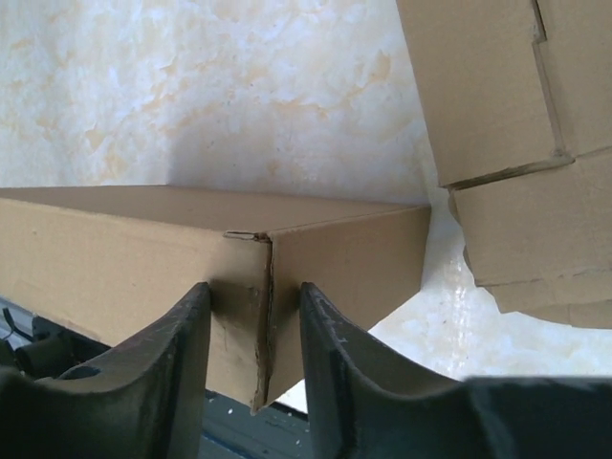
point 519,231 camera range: 0.228 metres.
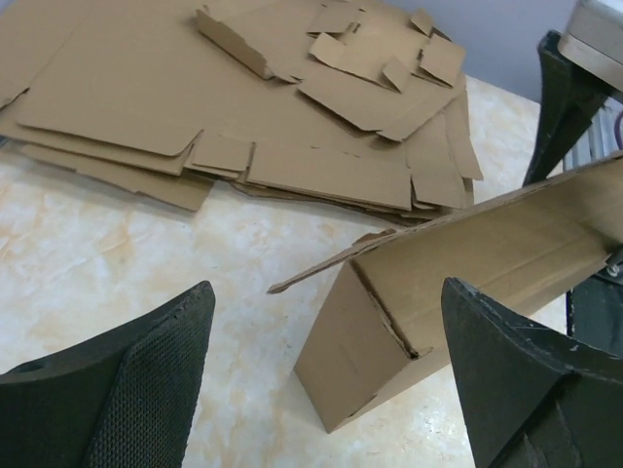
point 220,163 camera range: 0.441 metres.
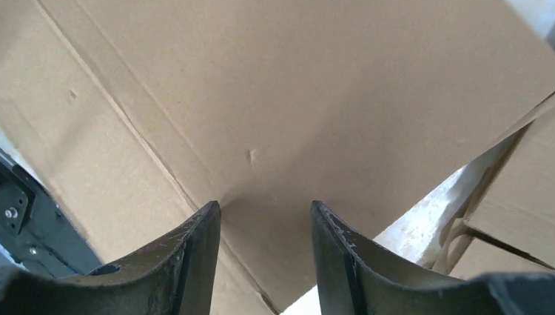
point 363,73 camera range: 0.155 metres.
